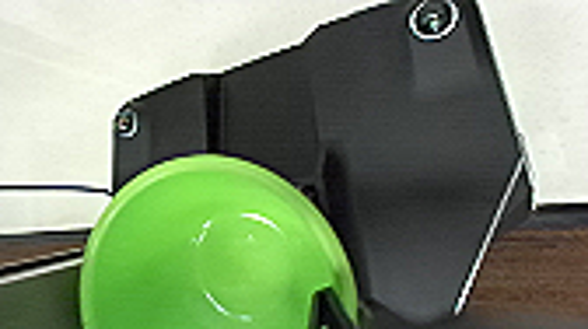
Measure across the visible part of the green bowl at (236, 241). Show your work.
True size ≈ 12.5 cm
Endpoints: (89, 241), (337, 241)
Apparent size = 337 - 89 = 248 px
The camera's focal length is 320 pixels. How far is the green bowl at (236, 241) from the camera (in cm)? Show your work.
Distance = focal length · true size / apparent size = 320 · 12.5 / 248 = 16.1 cm
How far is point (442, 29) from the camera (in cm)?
39.0
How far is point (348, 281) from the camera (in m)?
0.144
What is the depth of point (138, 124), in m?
0.585
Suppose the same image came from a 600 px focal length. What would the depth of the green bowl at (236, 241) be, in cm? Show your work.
Distance = focal length · true size / apparent size = 600 · 12.5 / 248 = 30.2 cm
